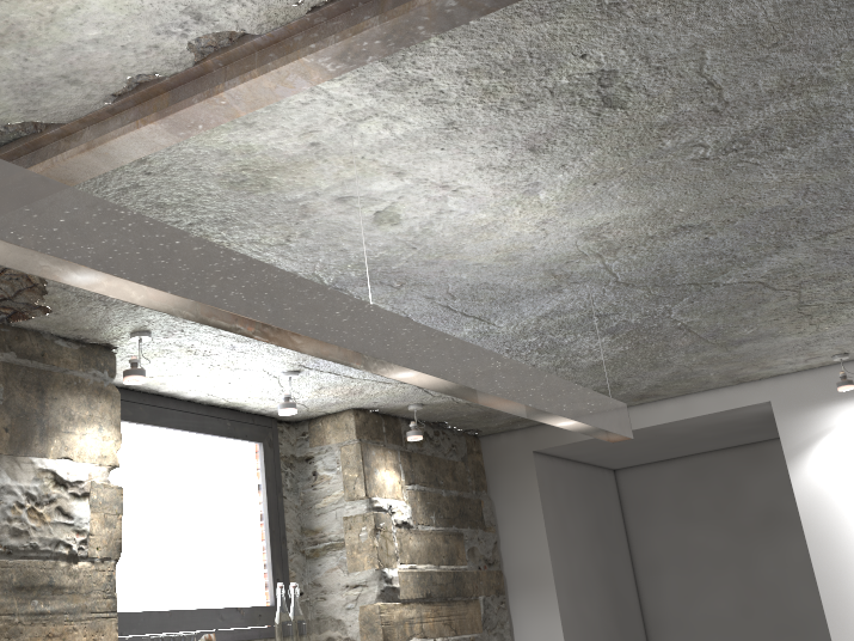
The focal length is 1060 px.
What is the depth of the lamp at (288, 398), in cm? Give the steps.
Opposite edges: (290, 368), (287, 417)
Real span ≈ 19.3 cm
Span in the image = sqrt((290 - 287)^2 + (417 - 368)^2) = 49 px
Depth = focal length * real span / span in the image = 1060 * 19.3 / 49 = 417.5 cm
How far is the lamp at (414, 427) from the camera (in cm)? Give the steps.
Opposite edges: (411, 404), (415, 442)
Real span ≈ 18.1 cm
Span in the image = sqrt((415 - 411)^2 + (442 - 404)^2) = 38 px
Depth = focal length * real span / span in the image = 1060 * 18.1 / 38 = 504.9 cm
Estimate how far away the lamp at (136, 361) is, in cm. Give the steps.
Opposite edges: (140, 327), (133, 384)
Real span ≈ 19.2 cm
Span in the image = sqrt((140 - 133)^2 + (384 - 327)^2) = 57 px
Depth = focal length * real span / span in the image = 1060 * 19.2 / 57 = 357.1 cm
